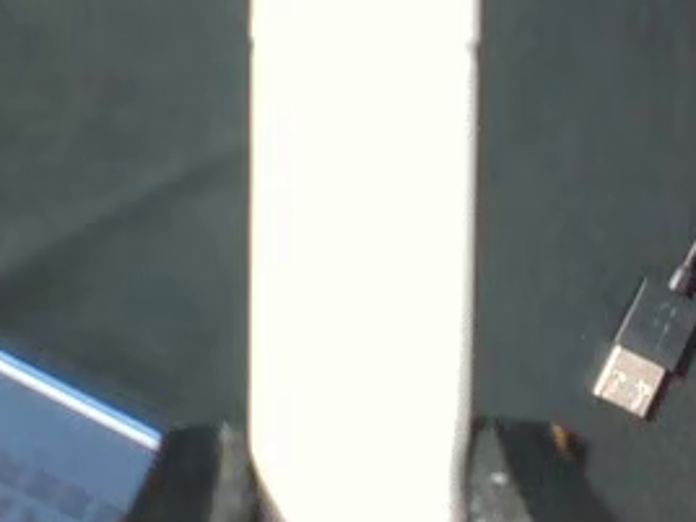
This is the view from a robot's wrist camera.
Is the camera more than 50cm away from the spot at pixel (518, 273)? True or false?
False
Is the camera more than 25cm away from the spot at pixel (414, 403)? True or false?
False
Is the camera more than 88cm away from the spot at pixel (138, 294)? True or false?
False
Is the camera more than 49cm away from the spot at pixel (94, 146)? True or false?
False
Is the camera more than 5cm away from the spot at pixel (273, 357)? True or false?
True
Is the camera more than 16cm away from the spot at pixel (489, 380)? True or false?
True
